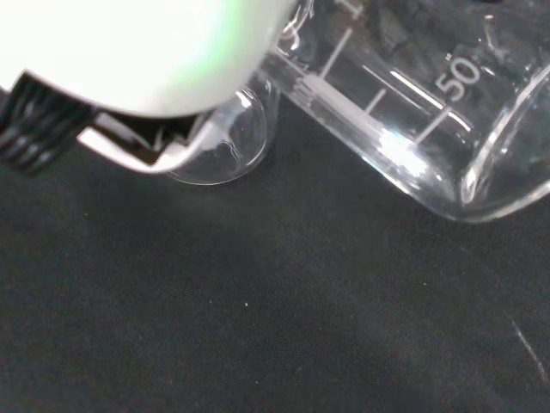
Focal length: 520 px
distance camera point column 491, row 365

About 20.6 centimetres

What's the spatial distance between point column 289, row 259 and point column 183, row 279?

About 4.4 centimetres

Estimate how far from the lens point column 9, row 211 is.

About 21.9 centimetres

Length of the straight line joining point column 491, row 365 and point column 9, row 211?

About 20.3 centimetres

